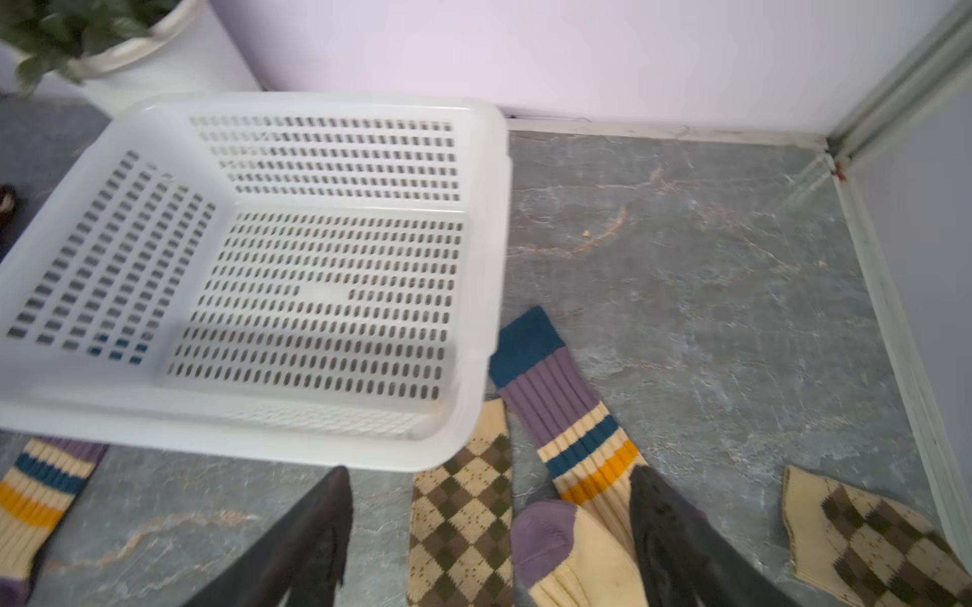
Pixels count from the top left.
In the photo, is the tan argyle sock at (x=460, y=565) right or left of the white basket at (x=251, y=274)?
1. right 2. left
1. right
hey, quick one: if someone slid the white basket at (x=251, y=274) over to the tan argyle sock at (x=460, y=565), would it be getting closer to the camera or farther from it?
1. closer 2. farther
1. closer
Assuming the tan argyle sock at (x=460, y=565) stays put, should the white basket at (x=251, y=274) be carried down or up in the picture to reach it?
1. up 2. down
2. down
